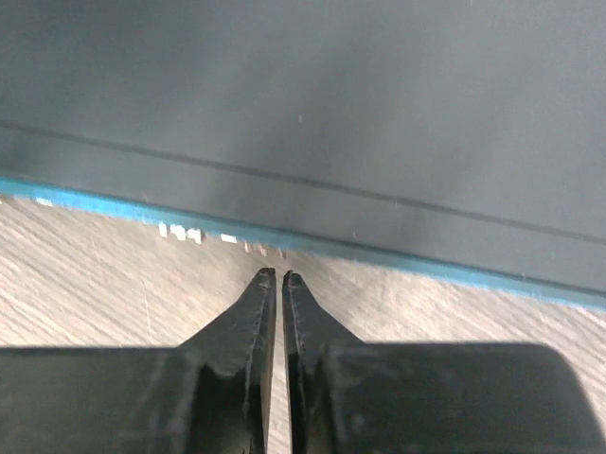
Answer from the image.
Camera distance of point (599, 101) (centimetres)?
Approx. 12.0 centimetres
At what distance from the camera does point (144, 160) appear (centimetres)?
Approx. 12.1 centimetres
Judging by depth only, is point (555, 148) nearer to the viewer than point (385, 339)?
Yes
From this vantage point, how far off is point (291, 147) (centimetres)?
Approx. 12.0 centimetres
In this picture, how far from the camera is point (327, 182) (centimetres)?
Approx. 12.2 centimetres
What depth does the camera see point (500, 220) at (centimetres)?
Approx. 12.4 centimetres
